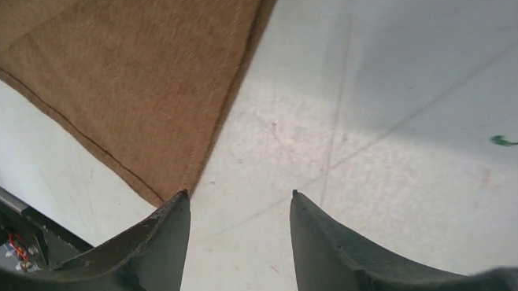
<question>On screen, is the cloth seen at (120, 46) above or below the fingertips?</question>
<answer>The cloth seen at (120, 46) appears above the fingertips in the photo.</answer>
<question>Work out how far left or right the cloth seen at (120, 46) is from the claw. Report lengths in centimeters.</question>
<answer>Maybe 7.5 centimeters left.</answer>
